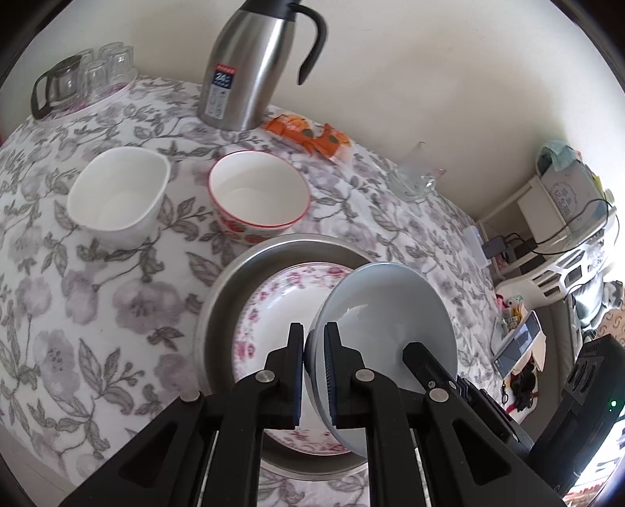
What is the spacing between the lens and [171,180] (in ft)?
0.870

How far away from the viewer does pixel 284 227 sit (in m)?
0.236

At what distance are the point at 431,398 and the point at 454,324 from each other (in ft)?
1.240

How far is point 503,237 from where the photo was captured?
1.527 ft

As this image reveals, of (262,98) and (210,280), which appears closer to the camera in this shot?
(210,280)

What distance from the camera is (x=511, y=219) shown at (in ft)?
2.094

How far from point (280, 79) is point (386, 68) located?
22.5 centimetres

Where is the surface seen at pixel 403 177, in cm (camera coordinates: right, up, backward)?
(18.0, 15.5, -44.3)

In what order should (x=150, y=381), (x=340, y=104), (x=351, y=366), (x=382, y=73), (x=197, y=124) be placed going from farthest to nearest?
1. (x=340, y=104)
2. (x=382, y=73)
3. (x=197, y=124)
4. (x=150, y=381)
5. (x=351, y=366)

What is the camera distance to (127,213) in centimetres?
21.8

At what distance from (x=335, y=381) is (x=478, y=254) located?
2.011 feet

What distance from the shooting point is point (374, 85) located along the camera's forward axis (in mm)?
420

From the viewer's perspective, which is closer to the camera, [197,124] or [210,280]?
[210,280]

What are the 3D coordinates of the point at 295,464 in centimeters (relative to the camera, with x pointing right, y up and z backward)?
(-1.3, -16.0, -13.2)

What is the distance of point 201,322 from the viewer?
0.160m

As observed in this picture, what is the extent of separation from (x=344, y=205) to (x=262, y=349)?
262 mm

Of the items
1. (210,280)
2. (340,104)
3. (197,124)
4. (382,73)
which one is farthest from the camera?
(340,104)

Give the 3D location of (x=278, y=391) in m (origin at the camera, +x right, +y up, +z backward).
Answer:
(-0.012, -0.047, -0.072)

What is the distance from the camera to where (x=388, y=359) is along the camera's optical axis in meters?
0.156

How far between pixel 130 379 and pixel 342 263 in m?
0.244

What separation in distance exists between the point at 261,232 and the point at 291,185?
0.276 feet

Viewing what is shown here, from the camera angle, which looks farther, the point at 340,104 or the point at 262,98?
the point at 340,104

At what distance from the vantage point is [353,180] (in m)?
0.413
